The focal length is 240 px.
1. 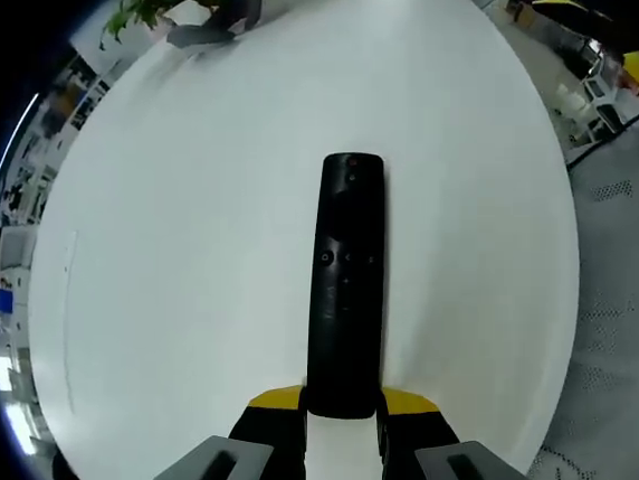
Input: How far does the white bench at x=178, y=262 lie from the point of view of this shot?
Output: 5.5 inches.
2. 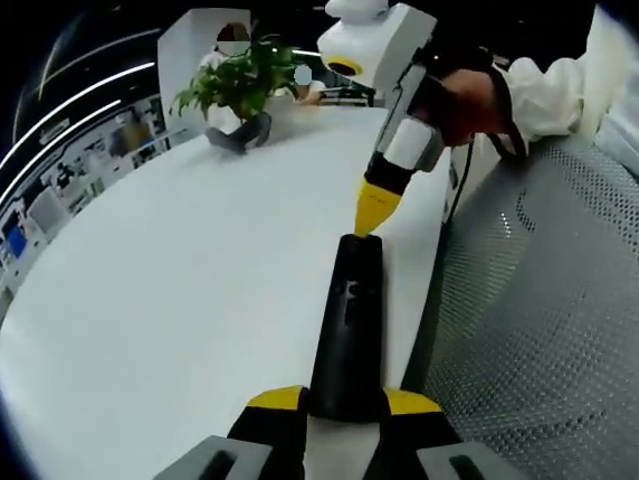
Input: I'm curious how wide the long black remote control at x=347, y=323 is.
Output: 1.5 inches.
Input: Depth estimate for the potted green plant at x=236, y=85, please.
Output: 16.1 inches.
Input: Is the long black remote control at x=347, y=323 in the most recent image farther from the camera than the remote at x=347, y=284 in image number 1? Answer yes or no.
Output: Yes.
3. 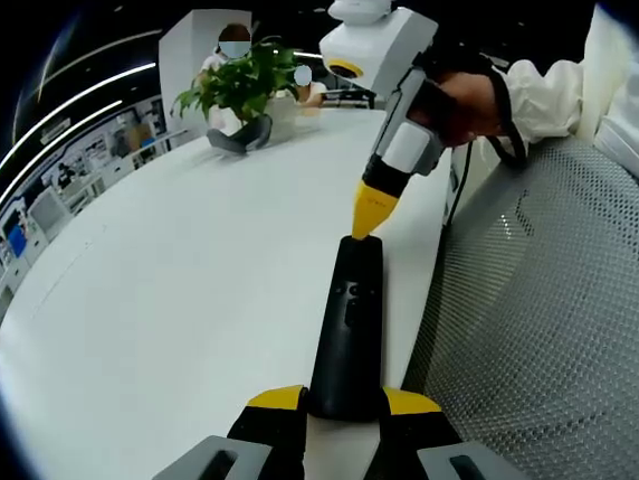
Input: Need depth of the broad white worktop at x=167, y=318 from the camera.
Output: 6.0 inches.
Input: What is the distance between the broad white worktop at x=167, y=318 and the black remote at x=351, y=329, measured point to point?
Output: 6.1 inches.
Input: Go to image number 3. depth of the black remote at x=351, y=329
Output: 5.2 inches.
